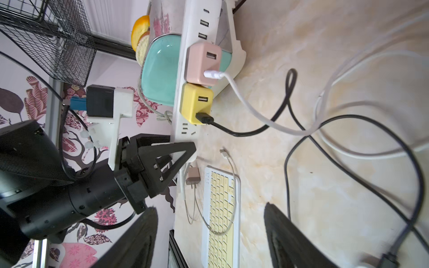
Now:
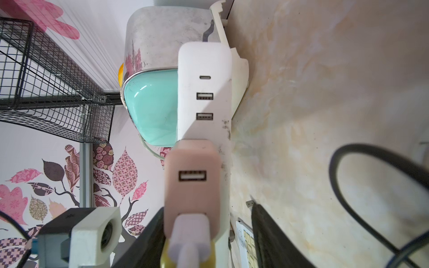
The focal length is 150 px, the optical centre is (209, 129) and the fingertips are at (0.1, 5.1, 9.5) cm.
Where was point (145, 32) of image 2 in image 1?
[179, 2]
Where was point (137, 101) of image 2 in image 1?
[157, 57]
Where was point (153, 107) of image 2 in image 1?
[166, 65]
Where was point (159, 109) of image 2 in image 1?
[168, 69]
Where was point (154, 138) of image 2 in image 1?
[150, 92]
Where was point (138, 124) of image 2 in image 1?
[148, 75]
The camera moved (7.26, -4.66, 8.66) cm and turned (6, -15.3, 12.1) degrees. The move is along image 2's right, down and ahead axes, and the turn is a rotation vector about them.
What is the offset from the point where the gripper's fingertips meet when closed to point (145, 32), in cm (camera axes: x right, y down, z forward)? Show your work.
In image 1: (179, 2)
Lens distortion: small
With the camera's turn undone = (179, 2) rotated by (-6, 15.3, -12.1) degrees = (198, 35)
Parallax in x = 198 - 145 = 53 px
Pixels from centre = 198 - 209 = -11 px
Depth = (focal length · move right - pixels from centre · move ahead) / parallax = (150 · 7.26 - (-11) · 8.66) / 53 = (1089 - (-95.26)) / 53 = 1184.26 / 53 = 22.3 cm
Right of the camera ≈ -9.4 cm
Down from the camera ≈ -13.4 cm
Offset = (right, down, depth) - fingertips = (-9.4, -13.4, 22.3) - (0.1, 5.1, 9.5) = (-9.5, -18.5, 12.8) cm
Between the fingers? no
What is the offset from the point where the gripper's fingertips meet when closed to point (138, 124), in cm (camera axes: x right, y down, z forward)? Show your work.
In image 1: (148, 75)
Lens distortion: small
With the camera's turn undone = (148, 75) rotated by (-6, 15.3, -12.1) degrees = (185, 104)
Parallax in x = 185 - 138 = 47 px
Pixels from centre = 185 - 209 = -24 px
Depth = (focal length · move right - pixels from centre · move ahead) / parallax = (150 · 7.26 - (-24) · 8.66) / 47 = (1089 - (-207.84)) / 47 = 1296.84 / 47 = 27.6 cm
Right of the camera = (x - centre x) · depth / focal length = (138 - 209) · 27.6 / 150 = -13.1 cm
Down from the camera = (y - centre y) · depth / focal length = (124 - 129) · 27.6 / 150 = -0.9 cm
Offset = (right, down, depth) - fingertips = (-13.1, -0.9, 27.6) - (0.1, 5.1, 9.5) = (-13.2, -6.0, 18.1) cm
Between the fingers? no
